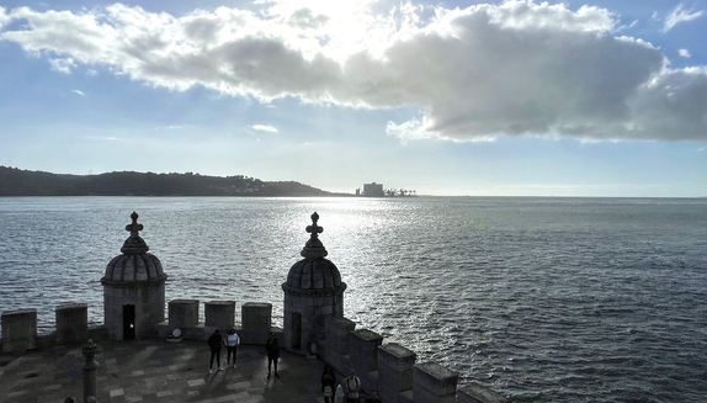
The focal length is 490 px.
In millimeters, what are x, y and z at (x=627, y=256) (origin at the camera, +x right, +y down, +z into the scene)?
(39141, 7937, 70601)

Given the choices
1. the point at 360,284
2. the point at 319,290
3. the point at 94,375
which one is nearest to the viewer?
the point at 94,375

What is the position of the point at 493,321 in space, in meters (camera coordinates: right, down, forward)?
(10.51, 9.01, 37.04)

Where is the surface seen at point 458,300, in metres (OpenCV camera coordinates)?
(9.41, 8.83, 43.92)

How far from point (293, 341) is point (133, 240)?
252 inches

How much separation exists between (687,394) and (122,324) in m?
26.7

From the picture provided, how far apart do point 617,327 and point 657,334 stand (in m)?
2.42

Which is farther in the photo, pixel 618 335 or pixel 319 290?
pixel 618 335

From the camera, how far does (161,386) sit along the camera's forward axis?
504 inches

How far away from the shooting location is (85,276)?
173 feet

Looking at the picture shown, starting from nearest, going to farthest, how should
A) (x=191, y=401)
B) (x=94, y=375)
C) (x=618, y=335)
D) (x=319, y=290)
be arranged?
1. (x=94, y=375)
2. (x=191, y=401)
3. (x=319, y=290)
4. (x=618, y=335)

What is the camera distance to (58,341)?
51.0 feet

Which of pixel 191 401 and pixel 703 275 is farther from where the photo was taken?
pixel 703 275

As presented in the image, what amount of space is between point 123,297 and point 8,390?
4.12 metres

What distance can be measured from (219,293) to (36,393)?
3364cm

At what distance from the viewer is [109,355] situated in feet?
48.5

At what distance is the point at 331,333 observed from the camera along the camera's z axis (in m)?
14.4

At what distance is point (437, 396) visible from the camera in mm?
10366

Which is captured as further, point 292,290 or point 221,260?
point 221,260

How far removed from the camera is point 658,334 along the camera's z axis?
3431 cm

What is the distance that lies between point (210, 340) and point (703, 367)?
93.9 ft

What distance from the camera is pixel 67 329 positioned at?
15.6 meters

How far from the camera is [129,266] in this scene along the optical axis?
16035mm
